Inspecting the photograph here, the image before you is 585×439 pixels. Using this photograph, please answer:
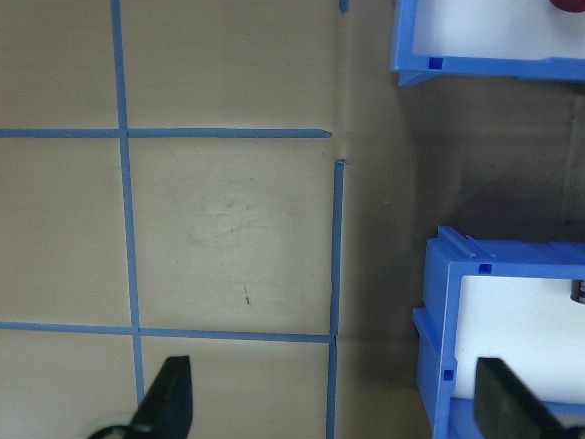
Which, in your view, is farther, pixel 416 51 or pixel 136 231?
pixel 136 231

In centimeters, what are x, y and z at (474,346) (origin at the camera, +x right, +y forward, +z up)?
(19.7, 50.3, -13.7)

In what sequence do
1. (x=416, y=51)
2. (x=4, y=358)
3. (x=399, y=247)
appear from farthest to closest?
1. (x=4, y=358)
2. (x=399, y=247)
3. (x=416, y=51)

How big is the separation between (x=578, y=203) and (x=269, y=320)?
0.359 m

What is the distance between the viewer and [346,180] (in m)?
0.504

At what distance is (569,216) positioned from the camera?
493mm

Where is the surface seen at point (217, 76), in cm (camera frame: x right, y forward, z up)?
(-8.0, 49.2, 15.3)

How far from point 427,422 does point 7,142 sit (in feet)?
1.934

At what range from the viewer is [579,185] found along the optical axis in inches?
19.13

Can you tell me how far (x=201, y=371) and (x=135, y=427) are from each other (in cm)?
48.3

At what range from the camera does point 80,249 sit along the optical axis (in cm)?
54.4

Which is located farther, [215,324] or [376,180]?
[215,324]

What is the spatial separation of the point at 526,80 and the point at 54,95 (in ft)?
1.649

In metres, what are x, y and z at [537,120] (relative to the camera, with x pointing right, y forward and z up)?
(0.251, 0.477, 0.102)

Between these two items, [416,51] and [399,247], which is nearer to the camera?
[416,51]

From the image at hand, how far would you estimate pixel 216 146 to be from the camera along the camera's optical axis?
507 mm

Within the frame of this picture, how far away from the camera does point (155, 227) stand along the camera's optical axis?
53.1 cm

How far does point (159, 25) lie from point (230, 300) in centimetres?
31.3

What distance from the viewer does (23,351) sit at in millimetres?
578

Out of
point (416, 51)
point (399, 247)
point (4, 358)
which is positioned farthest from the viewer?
point (4, 358)

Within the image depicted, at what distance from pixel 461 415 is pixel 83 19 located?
57.6 centimetres

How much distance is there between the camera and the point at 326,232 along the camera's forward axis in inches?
20.37

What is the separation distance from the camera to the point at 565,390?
503mm
